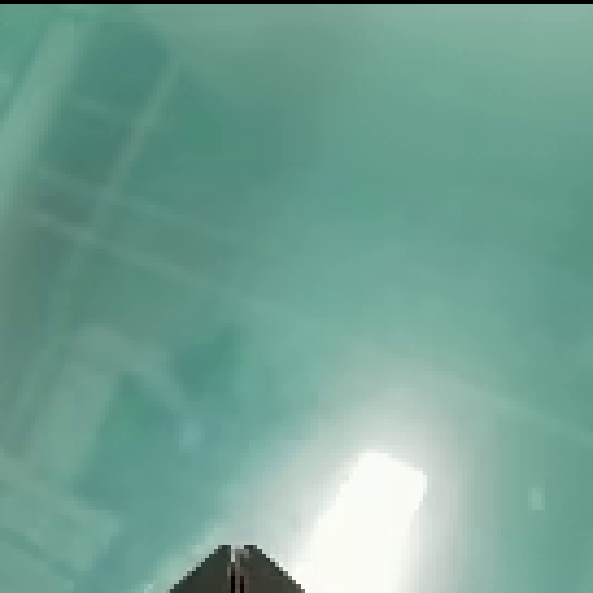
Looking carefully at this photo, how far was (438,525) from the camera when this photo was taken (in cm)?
41.3

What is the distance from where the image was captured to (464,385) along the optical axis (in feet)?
1.407

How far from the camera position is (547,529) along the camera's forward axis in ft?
1.325

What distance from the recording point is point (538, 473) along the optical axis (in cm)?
41.2

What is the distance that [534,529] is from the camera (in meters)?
0.405

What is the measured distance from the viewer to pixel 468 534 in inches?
16.14

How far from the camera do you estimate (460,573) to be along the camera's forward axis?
0.406 metres
